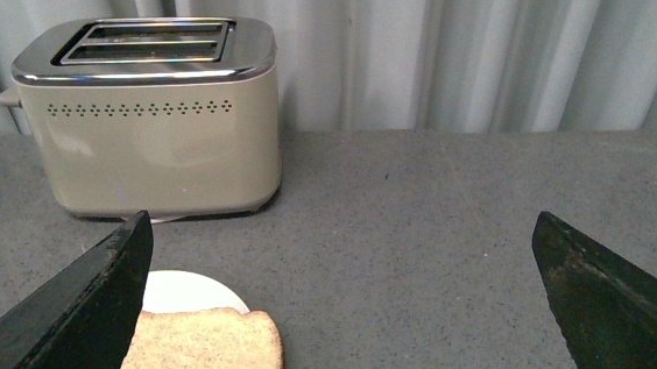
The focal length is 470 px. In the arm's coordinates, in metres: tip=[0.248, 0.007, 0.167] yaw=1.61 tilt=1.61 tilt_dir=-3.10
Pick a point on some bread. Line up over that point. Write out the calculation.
Bread: pixel (207, 352)
Spot straight below the gripper: below the picture
Gap right in the picture ≈ -0.084 m
Gap up in the picture ≈ 0.151 m
Picture right, in the arm's axes = (cos(yaw), sin(yaw)) = (cos(1.61), sin(1.61)) = (-0.039, 0.999)
Picture up, in the arm's axes = (-sin(yaw), cos(yaw)) = (-0.999, -0.039)
Move = gap right × picture right + gap up × picture up = -0.084 × (-0.039, 0.999) + 0.151 × (-0.999, -0.039) = (-0.148, -0.090) m
Target = tip + move = (0.248, 0.007) + (-0.148, -0.090) = (0.100, -0.083) m
Length of the move = √((-0.148)² + (-0.090)²) = 0.173 m
Already lined up (within 0.02 m)? 0.173 ≥ 0.02, so no
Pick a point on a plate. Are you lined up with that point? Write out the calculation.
Plate: pixel (171, 291)
Spot straight below the gripper: below the picture
Gap right in the picture ≈ -0.130 m
Gap up in the picture ≈ 0.219 m
Picture right, in the arm's axes = (cos(yaw), sin(yaw)) = (cos(1.61), sin(1.61)) = (-0.039, 0.999)
Picture up, in the arm's axes = (-sin(yaw), cos(yaw)) = (-0.999, -0.039)
Move = gap right × picture right + gap up × picture up = -0.130 × (-0.039, 0.999) + 0.219 × (-0.999, -0.039) = (-0.214, -0.138) m
Target = tip + move = (0.248, 0.007) + (-0.214, -0.138) = (0.034, -0.131) m
Length of the move = √((-0.214)² + (-0.138)²) = 0.255 m
Lined up (within 0.02 m)? 0.255 ≥ 0.02, so no
